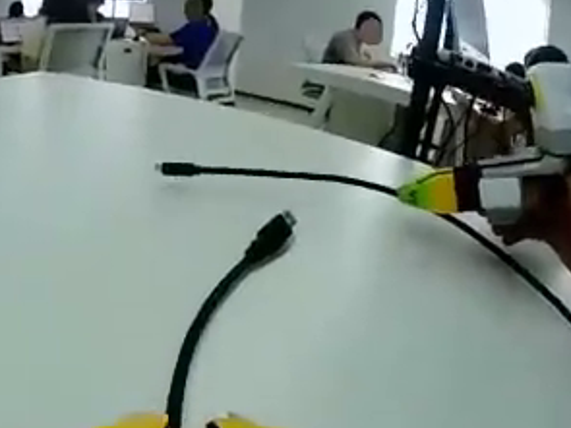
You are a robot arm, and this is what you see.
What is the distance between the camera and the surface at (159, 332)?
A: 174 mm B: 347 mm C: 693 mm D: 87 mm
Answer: A: 174 mm
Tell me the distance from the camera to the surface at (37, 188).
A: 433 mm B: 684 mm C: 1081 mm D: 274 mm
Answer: D: 274 mm
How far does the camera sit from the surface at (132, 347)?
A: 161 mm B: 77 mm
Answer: A: 161 mm
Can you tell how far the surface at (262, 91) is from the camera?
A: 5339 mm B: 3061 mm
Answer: A: 5339 mm
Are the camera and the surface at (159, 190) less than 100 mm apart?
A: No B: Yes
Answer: A: No
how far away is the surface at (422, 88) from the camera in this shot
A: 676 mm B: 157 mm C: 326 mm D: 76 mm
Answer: A: 676 mm
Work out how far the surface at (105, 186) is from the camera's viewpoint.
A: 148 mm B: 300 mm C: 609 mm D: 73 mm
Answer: B: 300 mm
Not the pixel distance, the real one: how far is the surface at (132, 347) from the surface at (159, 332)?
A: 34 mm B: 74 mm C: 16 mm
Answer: C: 16 mm
